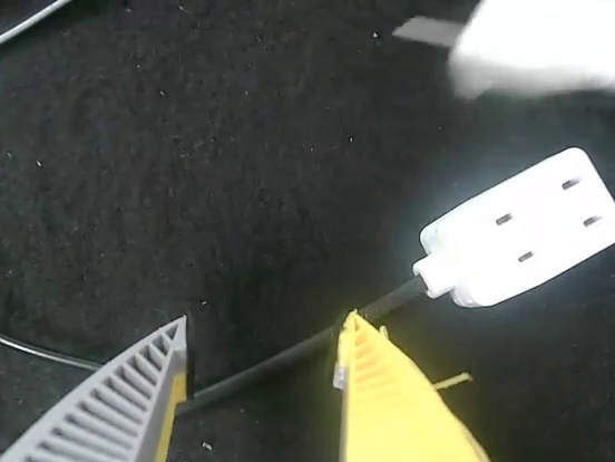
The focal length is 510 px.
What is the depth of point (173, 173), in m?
0.160
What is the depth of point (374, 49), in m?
0.168
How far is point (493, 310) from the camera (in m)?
0.154
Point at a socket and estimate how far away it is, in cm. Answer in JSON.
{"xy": [520, 247], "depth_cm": 14.0}
